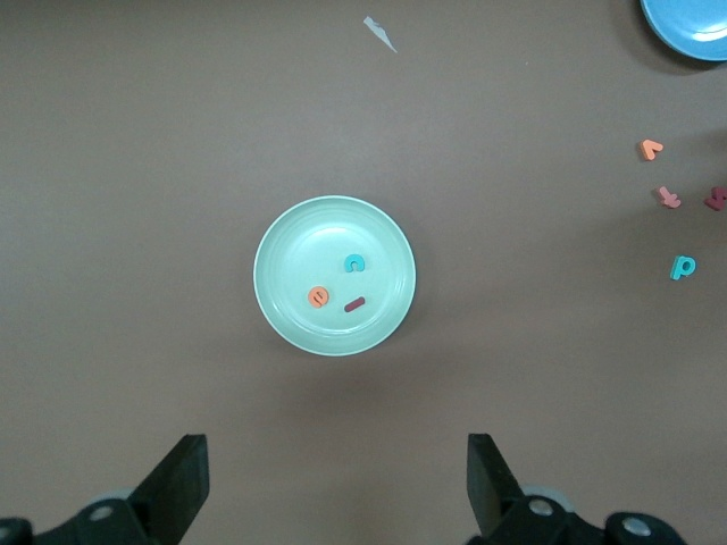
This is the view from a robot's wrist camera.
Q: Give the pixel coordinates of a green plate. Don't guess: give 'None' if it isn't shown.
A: (285, 244)
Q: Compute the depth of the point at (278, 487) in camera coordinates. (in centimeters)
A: 59.5 cm
